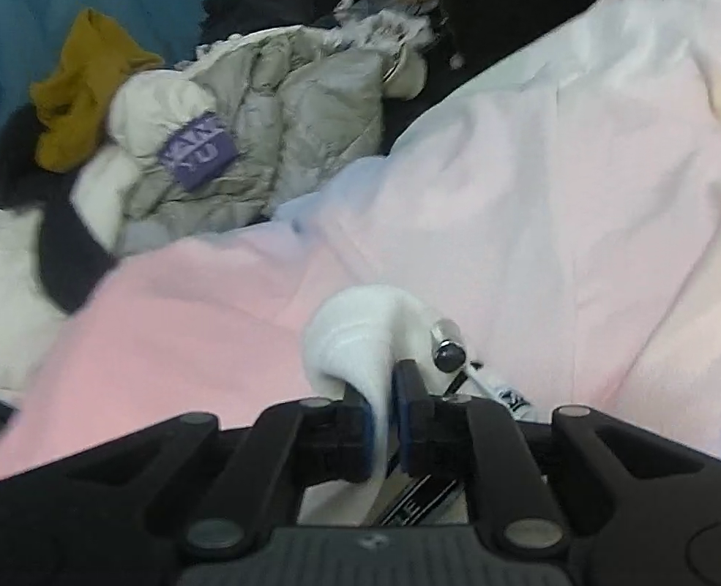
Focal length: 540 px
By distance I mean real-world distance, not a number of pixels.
How far are the spot at (482, 1) and the spot at (702, 168) from each other? A rough figure will do.
519 mm.
Estimate depth: the spot at (547, 369). A rough figure will do.
193 mm.
How far back from the lens is the pastel bedspread near (624, 175)? A rough figure will do. If something is missing from the image, reply "NOT_FOUND".
237 mm.
